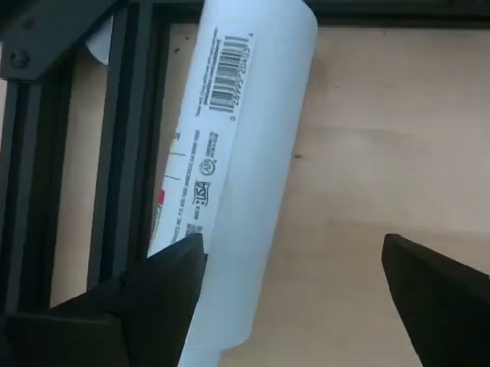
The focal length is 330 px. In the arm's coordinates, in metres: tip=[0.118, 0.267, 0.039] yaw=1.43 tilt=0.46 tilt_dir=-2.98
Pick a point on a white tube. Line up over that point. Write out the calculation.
White tube: pixel (239, 164)
Spot straight below the gripper: (307, 236)
Offset right in the picture ≈ -0.021 m
Offset up in the picture ≈ 0.027 m
Picture right, in the arm's axes = (cos(yaw), sin(yaw)) = (cos(1.43), sin(1.43)) = (0.140, 0.990)
Picture up, in the arm's axes = (-sin(yaw), cos(yaw)) = (-0.990, 0.140)
Move = offset right · picture right + offset up · picture up = -0.021 · (0.140, 0.990) + 0.027 · (-0.990, 0.140) = (-0.030, -0.017) m
Goal = tip + move = (0.118, 0.267) + (-0.030, -0.017) = (0.088, 0.250) m
Length of the move = √((-0.030)² + (-0.017)²) = 0.034 m
Lined up before moving (within 0.02 m)? 0.034 ≥ 0.02, so no
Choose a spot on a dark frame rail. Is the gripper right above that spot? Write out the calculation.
Dark frame rail: pixel (18, 173)
Spot straight below the gripper: (307, 236)
Offset right in the picture ≈ -0.136 m
Offset up in the picture ≈ 0.031 m
Picture right, in the arm's axes = (cos(yaw), sin(yaw)) = (cos(1.43), sin(1.43)) = (0.140, 0.990)
Picture up, in the arm's axes = (-sin(yaw), cos(yaw)) = (-0.990, 0.140)
Move = offset right · picture right + offset up · picture up = -0.136 · (0.140, 0.990) + 0.031 · (-0.990, 0.140) = (-0.050, -0.130) m
Goal = tip + move = (0.118, 0.267) + (-0.050, -0.130) = (0.068, 0.137) m
Length of the move = √((-0.050)² + (-0.130)²) = 0.139 m
Lined up (within 0.02 m)? 0.139 ≥ 0.02, so no
